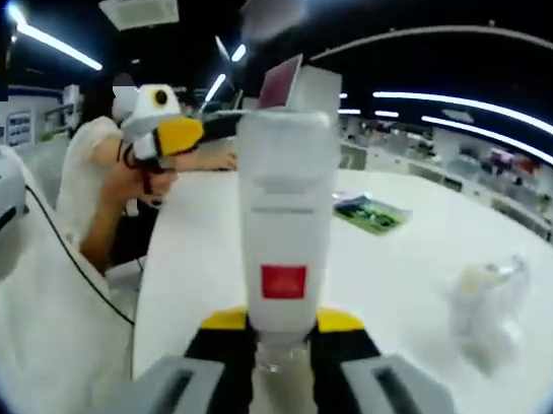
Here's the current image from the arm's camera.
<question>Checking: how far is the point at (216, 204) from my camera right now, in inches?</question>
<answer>Maybe 13.0 in.</answer>
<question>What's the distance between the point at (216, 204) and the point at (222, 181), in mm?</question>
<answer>It comes to 154 mm.</answer>
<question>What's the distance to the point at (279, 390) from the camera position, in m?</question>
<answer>I'd estimate 0.083 m.</answer>
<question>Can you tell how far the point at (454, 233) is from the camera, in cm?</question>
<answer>The camera is 29.9 cm from the point at (454, 233).</answer>
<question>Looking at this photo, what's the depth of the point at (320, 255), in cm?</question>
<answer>Looks like 7.3 cm.</answer>
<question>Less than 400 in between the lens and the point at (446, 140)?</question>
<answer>Yes</answer>
